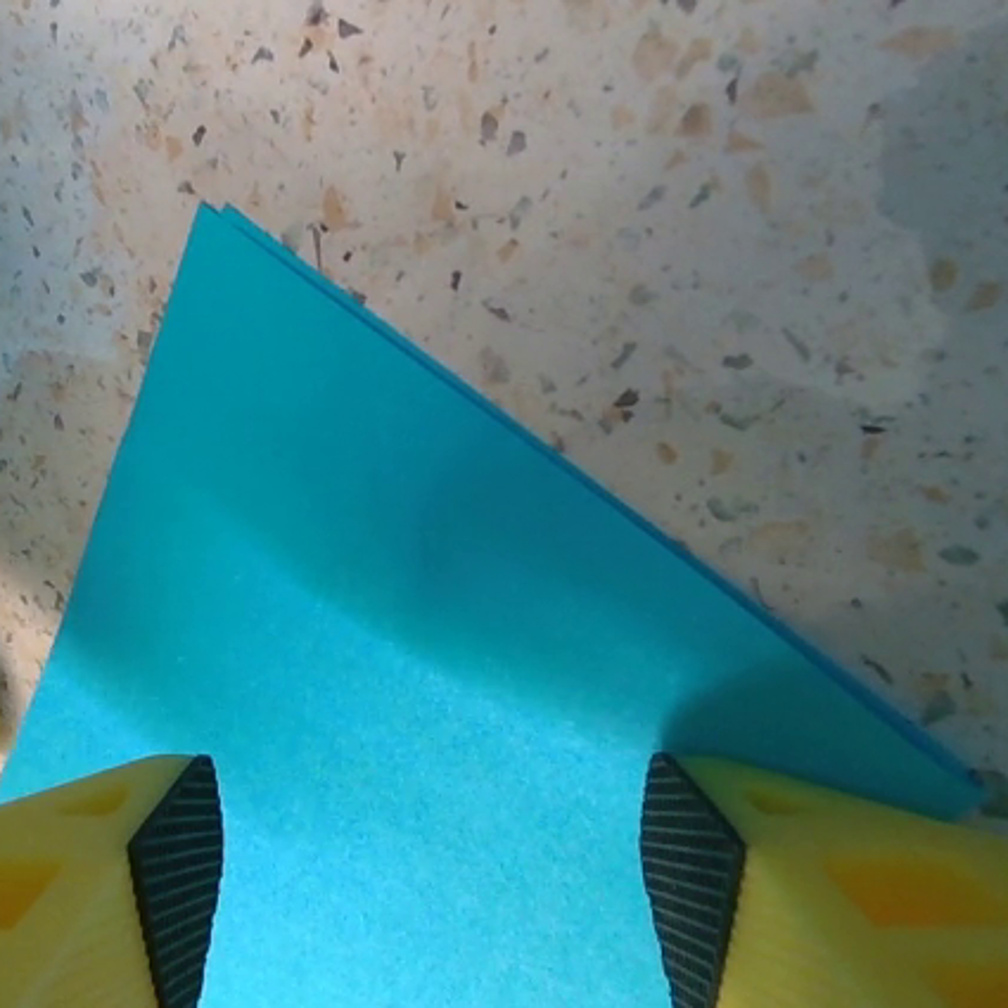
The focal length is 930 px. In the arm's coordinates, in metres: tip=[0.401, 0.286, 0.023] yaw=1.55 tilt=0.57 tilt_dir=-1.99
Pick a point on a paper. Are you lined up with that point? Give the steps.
Paper: at (349, 589)
Going straight down, the gripper lands at: (485, 745)
Offset right in the image ≈ -0.017 m
Offset up in the image ≈ 0.015 m
Image right, in the arm's axes = (cos(yaw), sin(yaw)) = (cos(1.55), sin(1.55)) = (0.021, 1.000)
Image up, in the arm's axes = (-sin(yaw), cos(yaw)) = (-1.000, 0.021)
Move = offset right × image right + offset up × image up = -0.017 × (0.021, 1.000) + 0.015 × (-1.000, 0.021) = (-0.015, -0.017) m
Goal = tip + move = (0.401, 0.286) + (-0.015, -0.017) = (0.386, 0.269) m
Length of the move = √((-0.015)² + (-0.017)²) = 0.023 m
Lined up (within 0.02 m)? 0.023 ≥ 0.02, so no
